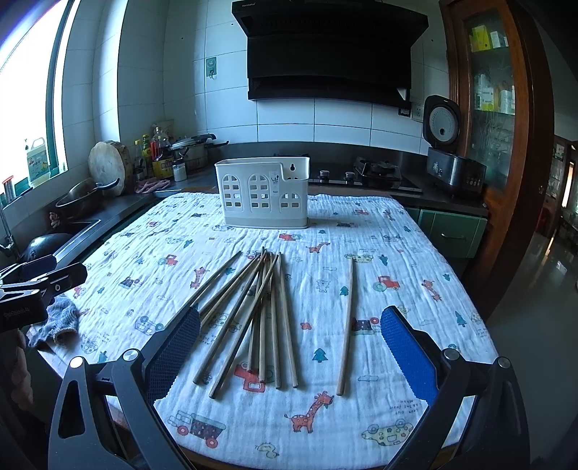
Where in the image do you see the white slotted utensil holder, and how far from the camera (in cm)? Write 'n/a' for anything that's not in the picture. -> x=265, y=193, 44.0 centimetres
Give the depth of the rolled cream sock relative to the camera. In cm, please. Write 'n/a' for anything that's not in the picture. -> n/a
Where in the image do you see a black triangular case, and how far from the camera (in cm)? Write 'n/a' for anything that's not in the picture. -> n/a
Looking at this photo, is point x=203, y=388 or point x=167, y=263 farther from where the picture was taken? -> Point x=167, y=263
